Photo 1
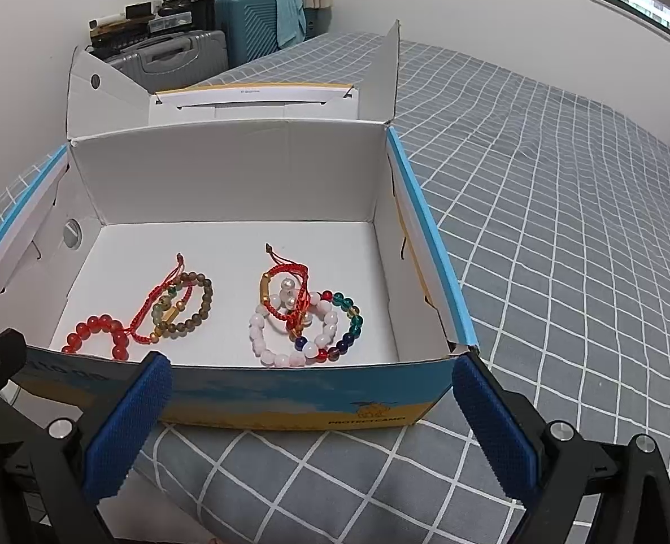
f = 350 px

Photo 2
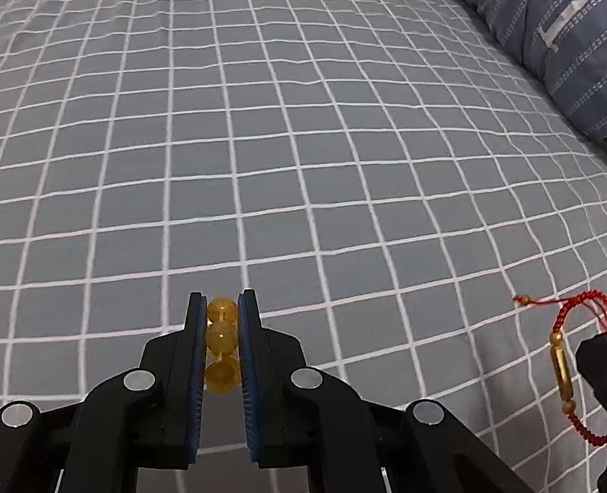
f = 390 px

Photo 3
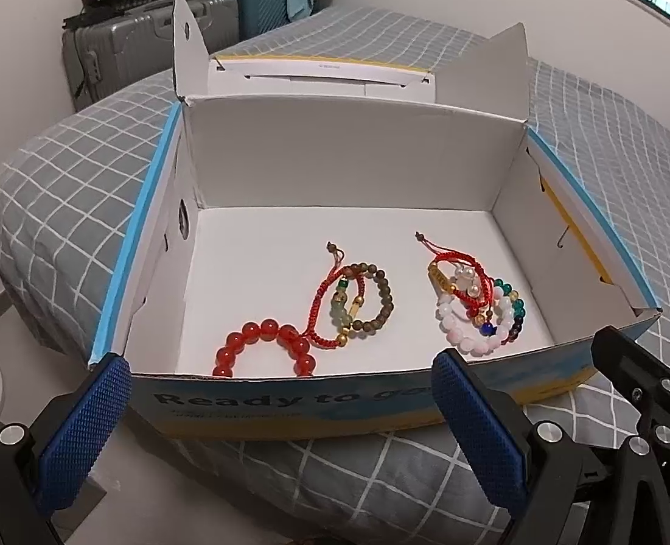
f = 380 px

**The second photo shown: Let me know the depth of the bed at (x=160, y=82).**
~321 mm.

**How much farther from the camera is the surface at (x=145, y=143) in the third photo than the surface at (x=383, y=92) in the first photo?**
80 mm.

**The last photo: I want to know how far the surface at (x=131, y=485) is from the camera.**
~616 mm.

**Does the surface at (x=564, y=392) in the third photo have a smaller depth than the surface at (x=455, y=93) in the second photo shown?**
Yes.

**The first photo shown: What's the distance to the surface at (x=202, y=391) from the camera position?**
~161 mm.

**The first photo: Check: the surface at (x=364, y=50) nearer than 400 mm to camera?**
No.

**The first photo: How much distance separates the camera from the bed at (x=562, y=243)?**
~395 mm.

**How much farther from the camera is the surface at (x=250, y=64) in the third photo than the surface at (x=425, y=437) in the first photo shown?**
235 mm.

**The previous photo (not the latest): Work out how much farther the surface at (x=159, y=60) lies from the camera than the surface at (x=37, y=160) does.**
~86 mm.

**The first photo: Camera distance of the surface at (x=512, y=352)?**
~273 mm.

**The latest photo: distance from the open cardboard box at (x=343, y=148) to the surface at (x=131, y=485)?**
~773 mm.

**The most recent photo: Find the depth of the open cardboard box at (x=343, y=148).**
~321 mm.

